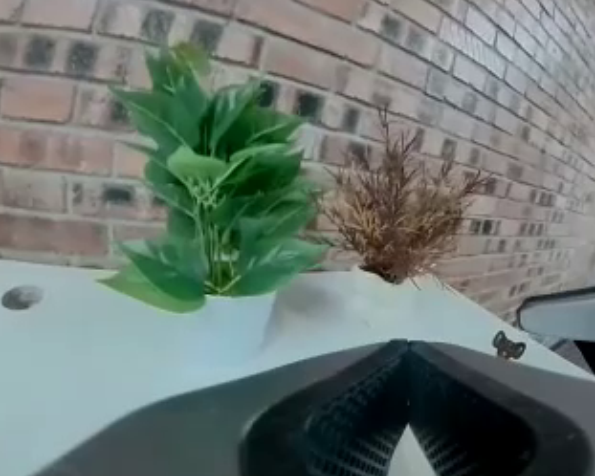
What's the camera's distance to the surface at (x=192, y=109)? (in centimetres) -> around 24.2 centimetres
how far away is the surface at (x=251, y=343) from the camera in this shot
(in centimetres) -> around 31.3 centimetres
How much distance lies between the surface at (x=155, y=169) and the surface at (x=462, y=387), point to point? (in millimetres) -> around 297 millimetres
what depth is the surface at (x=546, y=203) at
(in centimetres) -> around 75.5 centimetres
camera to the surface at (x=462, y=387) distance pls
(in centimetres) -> around 6.4 centimetres
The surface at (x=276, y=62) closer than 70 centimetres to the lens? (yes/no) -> yes
